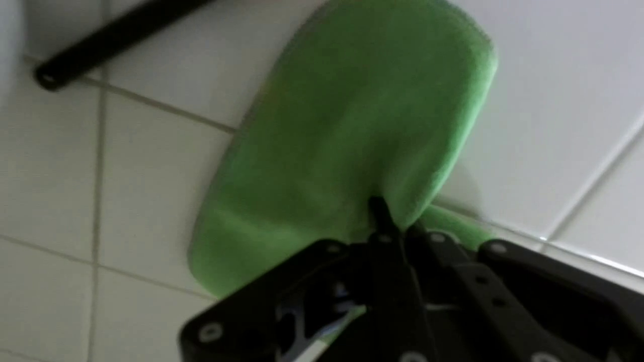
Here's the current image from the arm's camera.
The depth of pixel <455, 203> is 179 mm.
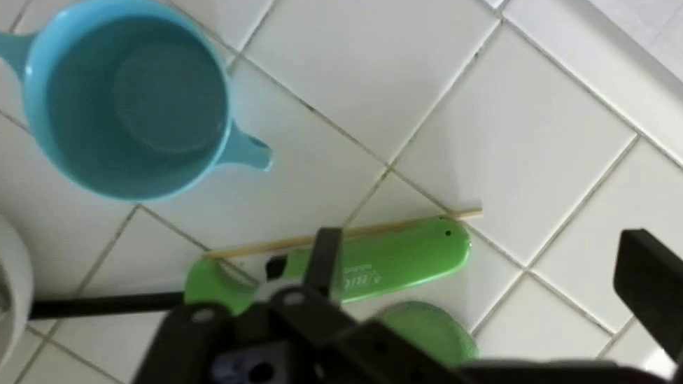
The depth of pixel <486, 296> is 329 mm.
